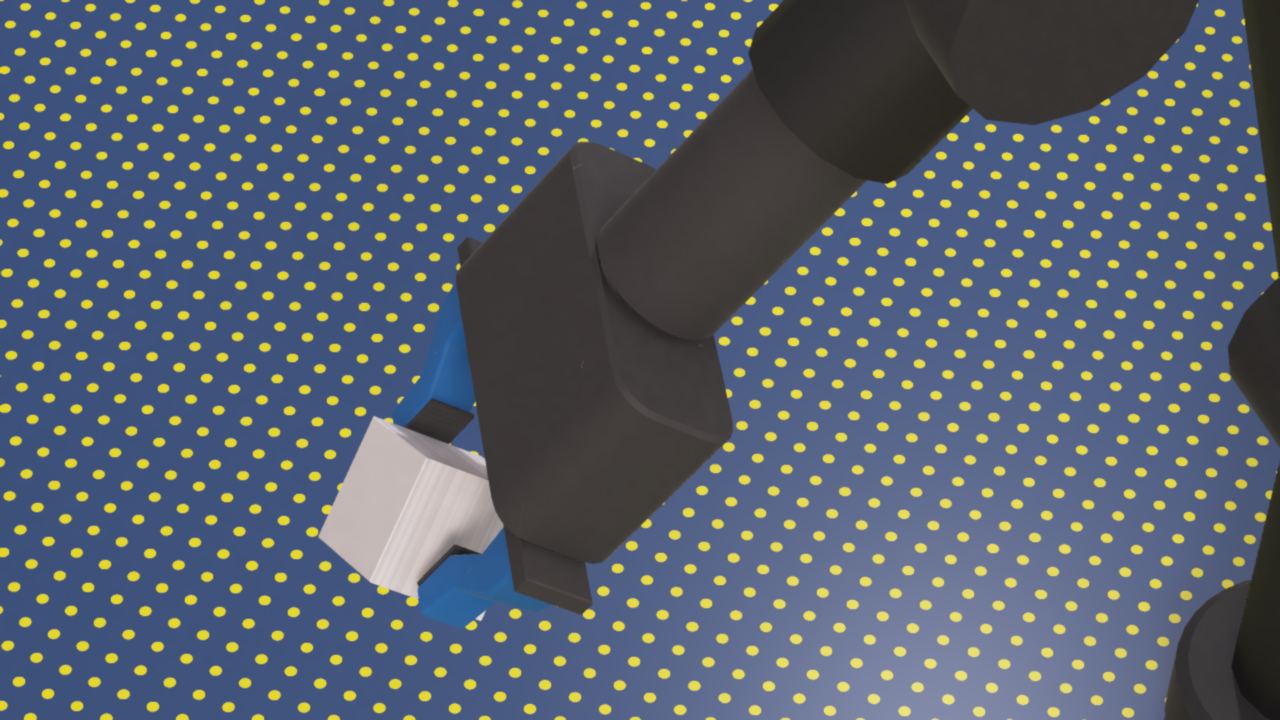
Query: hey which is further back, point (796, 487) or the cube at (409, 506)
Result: Between point (796, 487) and the cube at (409, 506), the object deeper in the scene is point (796, 487).
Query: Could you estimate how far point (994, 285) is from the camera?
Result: The distance between the camera and point (994, 285) comes out to 152 centimetres.
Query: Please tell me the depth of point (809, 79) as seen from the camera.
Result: As far as I can tell, point (809, 79) is 98 centimetres from the camera.
